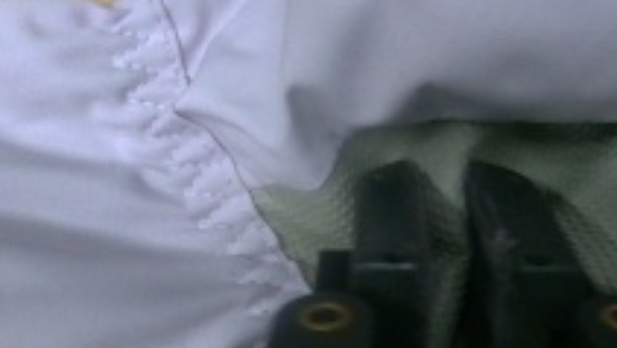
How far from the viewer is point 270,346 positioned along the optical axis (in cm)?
6.8

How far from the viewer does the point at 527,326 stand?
74 millimetres

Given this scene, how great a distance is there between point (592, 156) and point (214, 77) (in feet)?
0.218

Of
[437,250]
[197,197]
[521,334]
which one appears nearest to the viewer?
[521,334]

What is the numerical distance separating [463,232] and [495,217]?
0.035 ft

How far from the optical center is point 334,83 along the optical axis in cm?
9.7

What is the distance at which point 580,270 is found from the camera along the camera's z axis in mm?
74

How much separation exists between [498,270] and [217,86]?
0.061 metres

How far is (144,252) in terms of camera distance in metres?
0.112

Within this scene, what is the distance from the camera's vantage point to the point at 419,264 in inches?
3.05

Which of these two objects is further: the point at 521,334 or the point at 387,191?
the point at 387,191

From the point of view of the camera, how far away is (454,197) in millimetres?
103

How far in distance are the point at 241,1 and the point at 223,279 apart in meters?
0.049

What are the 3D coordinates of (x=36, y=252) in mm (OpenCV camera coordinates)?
(-46, 14, 114)

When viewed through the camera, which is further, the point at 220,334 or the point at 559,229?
the point at 220,334

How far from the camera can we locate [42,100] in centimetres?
12.5

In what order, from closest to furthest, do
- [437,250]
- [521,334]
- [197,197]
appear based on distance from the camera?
[521,334] → [437,250] → [197,197]

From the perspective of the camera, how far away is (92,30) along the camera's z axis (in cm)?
12.8

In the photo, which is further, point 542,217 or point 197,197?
point 197,197

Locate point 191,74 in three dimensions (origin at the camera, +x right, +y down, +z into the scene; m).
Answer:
(-0.021, -0.018, 0.122)

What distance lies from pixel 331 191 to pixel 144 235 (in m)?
0.034

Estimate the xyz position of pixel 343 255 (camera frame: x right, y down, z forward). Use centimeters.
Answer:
(0.5, 1.1, 8.8)

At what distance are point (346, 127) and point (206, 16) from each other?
0.038 meters
